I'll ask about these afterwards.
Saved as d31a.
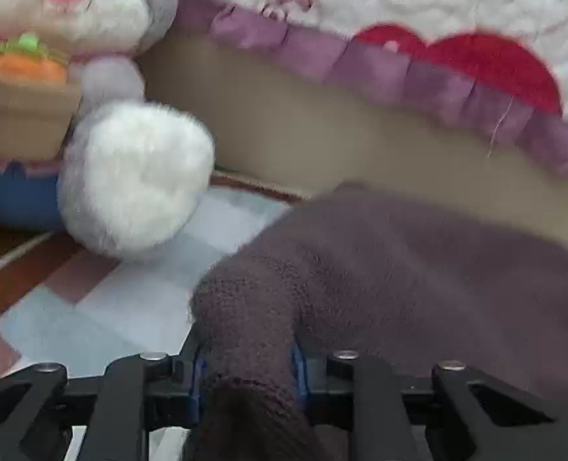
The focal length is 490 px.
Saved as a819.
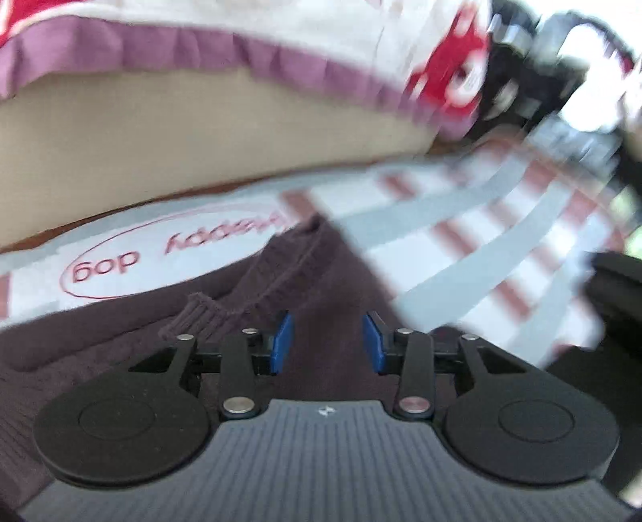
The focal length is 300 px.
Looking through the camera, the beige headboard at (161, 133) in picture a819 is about 287mm away.
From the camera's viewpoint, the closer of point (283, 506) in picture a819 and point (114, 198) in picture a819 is point (283, 506) in picture a819.
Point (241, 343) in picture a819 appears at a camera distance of 94mm.
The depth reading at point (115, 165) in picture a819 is 271mm.
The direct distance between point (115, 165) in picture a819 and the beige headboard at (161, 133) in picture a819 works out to 66mm.
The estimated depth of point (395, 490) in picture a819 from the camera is 38mm.
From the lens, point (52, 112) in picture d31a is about 319mm away.
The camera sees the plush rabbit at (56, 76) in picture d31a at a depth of 323mm.
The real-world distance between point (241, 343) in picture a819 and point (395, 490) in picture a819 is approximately 69mm.
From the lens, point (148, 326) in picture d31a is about 357mm away.
